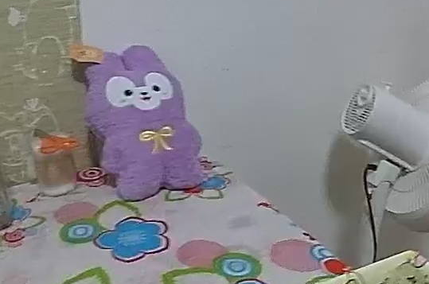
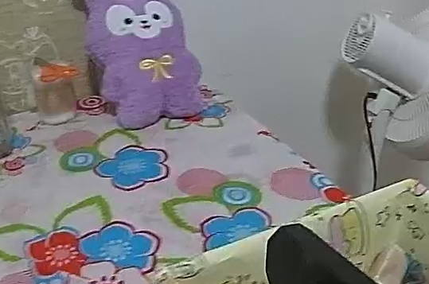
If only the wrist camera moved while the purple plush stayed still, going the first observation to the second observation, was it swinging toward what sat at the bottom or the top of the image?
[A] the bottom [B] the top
[A]
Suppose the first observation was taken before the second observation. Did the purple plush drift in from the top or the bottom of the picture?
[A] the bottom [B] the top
[A]
